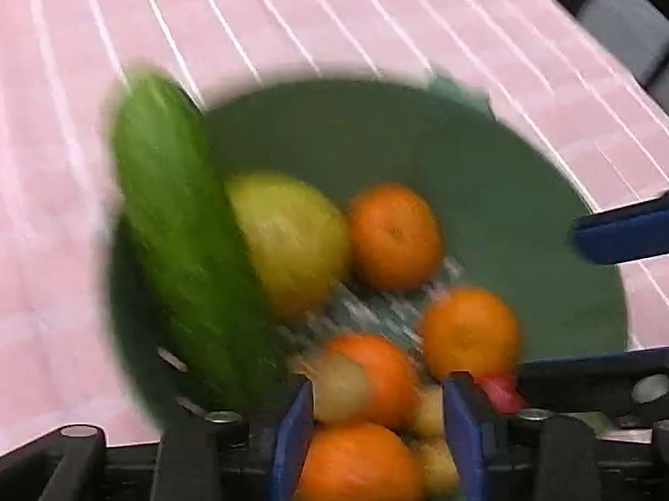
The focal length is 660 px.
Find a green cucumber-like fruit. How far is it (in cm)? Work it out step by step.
Pixel: (182, 222)
Endpoints: (139, 260), (238, 225)
Size in pixels = sqrt((238 - 139)**2 + (260 - 225)**2) = 105 px
True size ~ 3.5 cm
Depth = focal length * true size / size in pixels = 660 * 3.5 / 105 = 22.0 cm
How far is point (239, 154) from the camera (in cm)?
27.7
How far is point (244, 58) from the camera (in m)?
0.390
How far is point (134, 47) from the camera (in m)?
0.375
